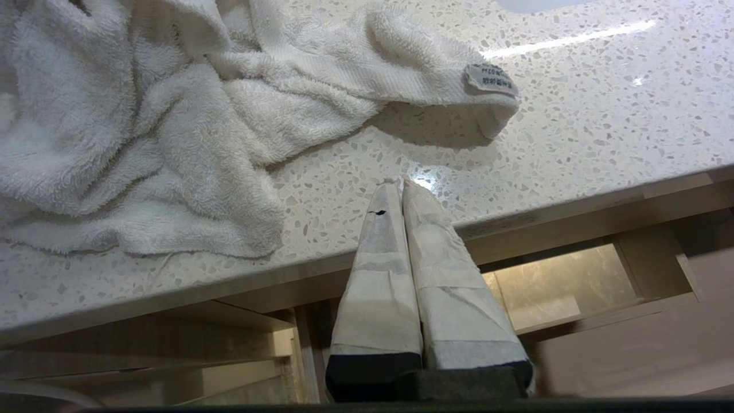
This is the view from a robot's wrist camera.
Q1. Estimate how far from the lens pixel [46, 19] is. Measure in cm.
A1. 15.4

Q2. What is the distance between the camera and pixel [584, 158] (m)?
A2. 0.197

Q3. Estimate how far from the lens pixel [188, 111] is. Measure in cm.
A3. 17.2

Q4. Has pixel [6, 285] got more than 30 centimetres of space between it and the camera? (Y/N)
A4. N

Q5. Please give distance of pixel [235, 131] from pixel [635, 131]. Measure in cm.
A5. 21.1

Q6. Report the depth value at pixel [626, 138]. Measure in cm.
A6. 20.1

